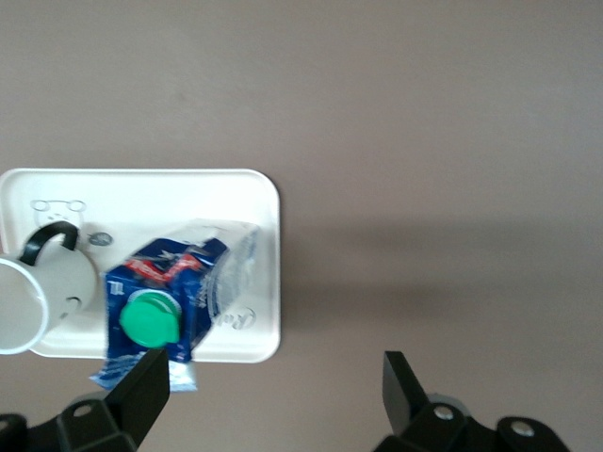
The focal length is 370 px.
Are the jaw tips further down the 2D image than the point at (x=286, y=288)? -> yes
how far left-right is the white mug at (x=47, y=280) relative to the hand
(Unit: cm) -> left 23.1 centimeters
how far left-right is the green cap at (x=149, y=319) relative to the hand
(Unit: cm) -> left 7.9 centimeters
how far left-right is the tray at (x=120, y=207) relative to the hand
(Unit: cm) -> left 18.9 centimeters
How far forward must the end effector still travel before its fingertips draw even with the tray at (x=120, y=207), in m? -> about 0.245 meters
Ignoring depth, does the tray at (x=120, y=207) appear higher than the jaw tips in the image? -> yes
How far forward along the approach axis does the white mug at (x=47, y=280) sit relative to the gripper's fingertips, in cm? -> about 18.1 centimeters
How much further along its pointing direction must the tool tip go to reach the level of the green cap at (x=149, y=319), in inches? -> about 1.9 inches
